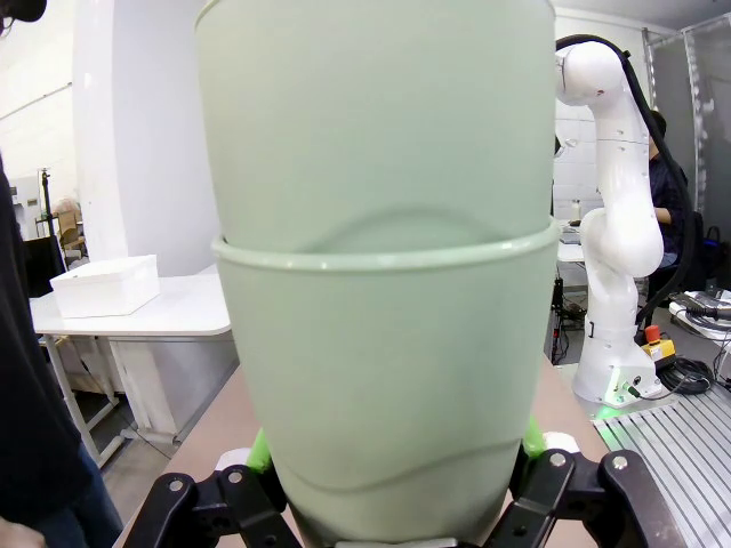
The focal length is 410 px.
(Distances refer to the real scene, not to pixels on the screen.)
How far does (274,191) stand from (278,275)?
15mm

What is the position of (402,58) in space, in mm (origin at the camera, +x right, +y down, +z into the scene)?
(5, -34, 58)

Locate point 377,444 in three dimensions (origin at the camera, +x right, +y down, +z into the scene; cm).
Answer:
(0.2, 3.3, 7.9)

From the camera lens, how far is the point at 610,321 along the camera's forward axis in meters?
0.73

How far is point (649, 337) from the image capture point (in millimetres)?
843

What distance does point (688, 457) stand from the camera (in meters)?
0.55

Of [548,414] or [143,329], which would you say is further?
[143,329]

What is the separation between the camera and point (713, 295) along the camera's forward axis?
37.00 inches

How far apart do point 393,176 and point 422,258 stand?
0.046 feet

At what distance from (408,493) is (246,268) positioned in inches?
2.33

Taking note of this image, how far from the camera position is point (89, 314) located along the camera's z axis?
1.22 m

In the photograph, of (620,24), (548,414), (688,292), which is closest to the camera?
(548,414)

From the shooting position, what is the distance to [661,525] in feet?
0.21

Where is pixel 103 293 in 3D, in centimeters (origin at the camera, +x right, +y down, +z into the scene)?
(-88.8, 4.2, 120.0)

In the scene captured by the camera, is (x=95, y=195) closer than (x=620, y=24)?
Yes

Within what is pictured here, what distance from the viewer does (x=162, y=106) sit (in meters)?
1.90

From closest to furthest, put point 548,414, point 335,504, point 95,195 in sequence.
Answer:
point 335,504 → point 548,414 → point 95,195

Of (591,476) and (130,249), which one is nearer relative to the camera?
(591,476)

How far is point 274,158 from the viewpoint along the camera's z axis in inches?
2.59

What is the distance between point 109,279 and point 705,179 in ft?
13.61

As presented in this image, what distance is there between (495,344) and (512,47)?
5.4 centimetres

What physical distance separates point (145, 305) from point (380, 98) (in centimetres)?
147.0

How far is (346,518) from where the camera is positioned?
0.290 feet
